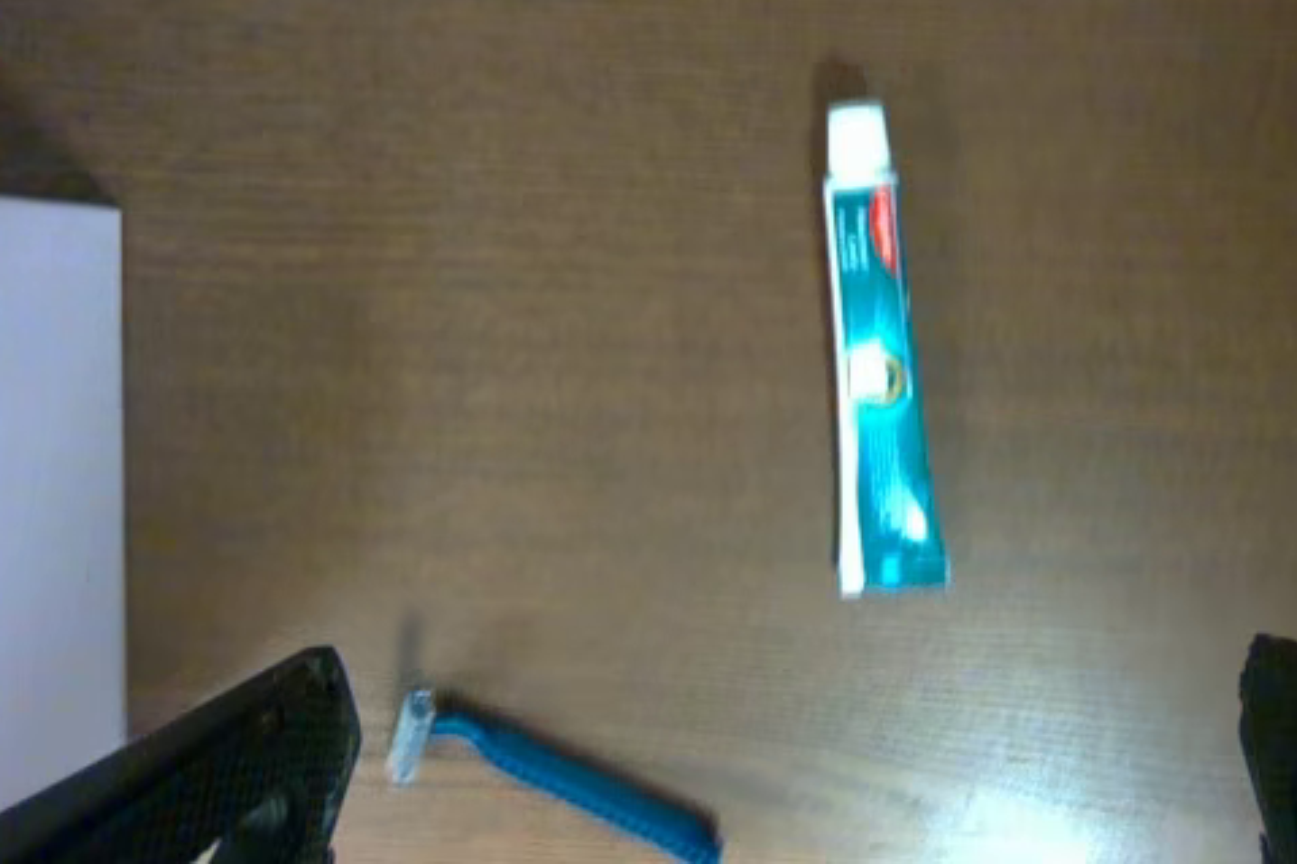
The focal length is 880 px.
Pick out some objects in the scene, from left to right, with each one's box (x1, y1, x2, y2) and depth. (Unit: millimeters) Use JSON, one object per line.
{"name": "blue razor", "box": [387, 688, 720, 864], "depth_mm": 287}
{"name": "teal toothpaste tube", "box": [823, 100, 948, 599], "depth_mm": 271}

